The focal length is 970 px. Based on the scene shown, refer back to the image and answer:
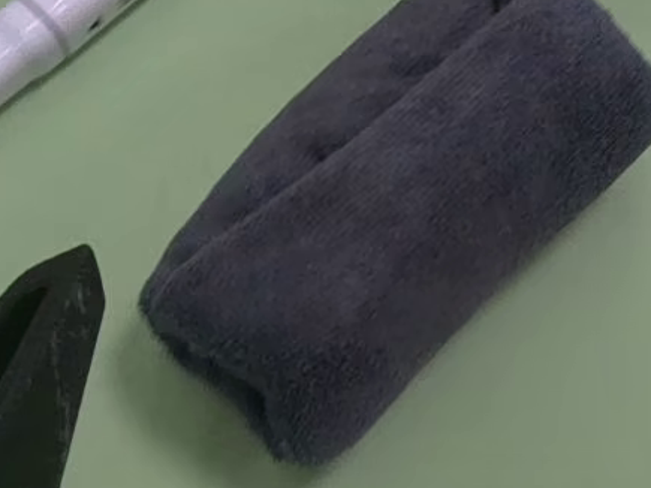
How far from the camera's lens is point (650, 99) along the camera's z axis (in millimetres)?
205

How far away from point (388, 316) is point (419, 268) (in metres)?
0.011

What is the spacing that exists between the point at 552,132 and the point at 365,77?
4.0 cm

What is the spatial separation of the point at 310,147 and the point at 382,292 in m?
0.034

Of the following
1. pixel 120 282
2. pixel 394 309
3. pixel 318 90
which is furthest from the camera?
pixel 120 282

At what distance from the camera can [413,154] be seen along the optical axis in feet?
0.611

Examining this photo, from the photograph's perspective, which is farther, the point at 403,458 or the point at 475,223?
the point at 403,458

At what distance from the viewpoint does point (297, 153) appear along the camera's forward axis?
0.196 m

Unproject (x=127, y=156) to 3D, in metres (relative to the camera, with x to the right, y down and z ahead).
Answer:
(-0.047, -0.021, 0.237)

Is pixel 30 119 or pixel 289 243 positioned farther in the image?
pixel 30 119

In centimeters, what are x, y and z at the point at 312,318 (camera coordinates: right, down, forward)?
(-0.2, 1.4, 17.8)

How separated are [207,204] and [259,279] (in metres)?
0.026

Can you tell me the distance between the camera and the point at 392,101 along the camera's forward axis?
196 millimetres

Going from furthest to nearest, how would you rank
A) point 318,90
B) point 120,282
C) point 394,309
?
point 120,282
point 318,90
point 394,309

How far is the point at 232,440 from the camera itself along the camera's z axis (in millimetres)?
213

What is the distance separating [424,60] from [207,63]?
68 millimetres

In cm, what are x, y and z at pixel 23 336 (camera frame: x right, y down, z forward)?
(-3.2, 1.0, 10.4)

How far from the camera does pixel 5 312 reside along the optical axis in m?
0.107

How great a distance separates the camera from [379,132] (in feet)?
0.617

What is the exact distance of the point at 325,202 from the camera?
18.4 centimetres

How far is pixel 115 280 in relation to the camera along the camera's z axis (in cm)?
22.6
